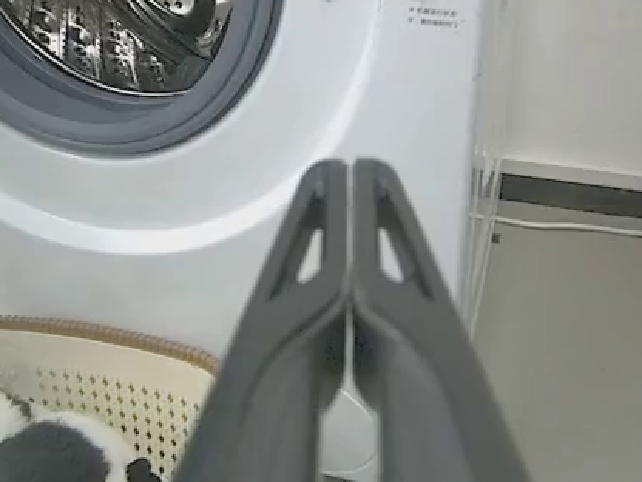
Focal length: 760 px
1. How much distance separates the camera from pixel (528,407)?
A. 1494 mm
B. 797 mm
B.
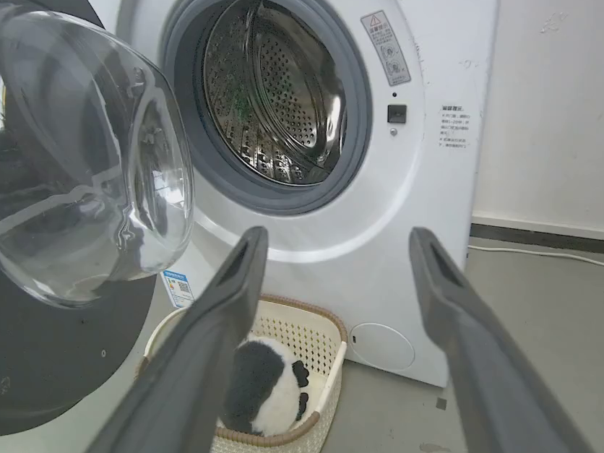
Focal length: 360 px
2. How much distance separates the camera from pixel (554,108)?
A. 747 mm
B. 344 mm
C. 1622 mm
A.
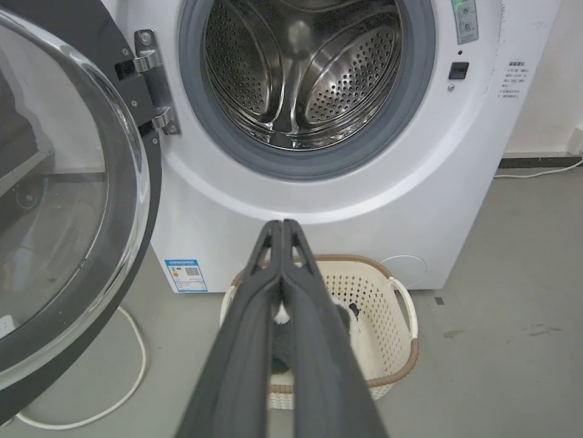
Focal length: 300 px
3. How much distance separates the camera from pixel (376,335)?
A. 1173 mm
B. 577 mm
B.
